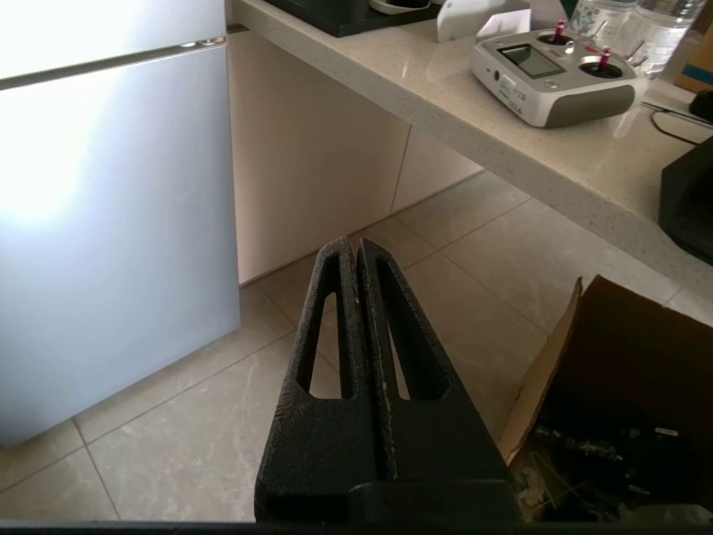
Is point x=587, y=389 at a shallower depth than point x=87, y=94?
nope

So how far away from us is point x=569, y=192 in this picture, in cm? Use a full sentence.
The camera sees point x=569, y=192 at a depth of 50 centimetres.

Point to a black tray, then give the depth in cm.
x=697, y=215, 44 centimetres

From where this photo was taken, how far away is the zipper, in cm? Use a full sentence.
I can't tell, because I don't see any zipper.

